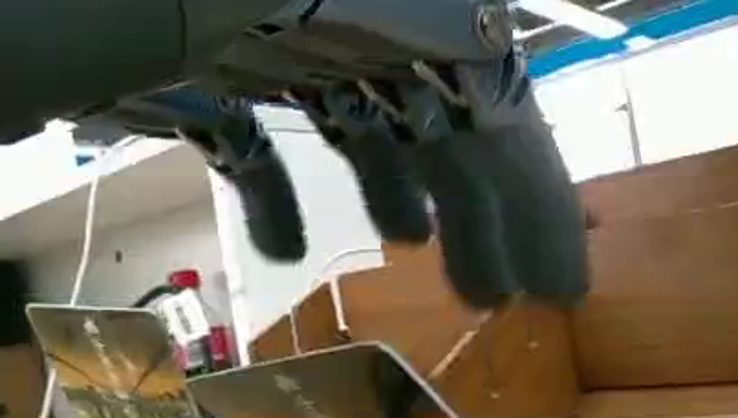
Distance of the spot at 559,391 from the lens?
A. 0.240 meters
B. 0.112 meters
=> A
Distance of the gold card at 330,393 from the lens?
A. 0.074 meters
B. 0.044 meters
C. 0.125 meters
=> C
Distance of the spot at 414,268 from the lens?
A. 0.141 meters
B. 0.290 meters
=> B
Distance of the spot at 727,310 from the lens?
A. 0.218 meters
B. 0.125 meters
=> A
Distance of the spot at 685,369 from the lens?
A. 1.076 meters
B. 0.495 meters
C. 0.228 meters
=> C
Distance of the spot at 678,281 from the lens?
A. 0.226 meters
B. 0.338 meters
C. 0.152 meters
D. 0.102 meters
=> A
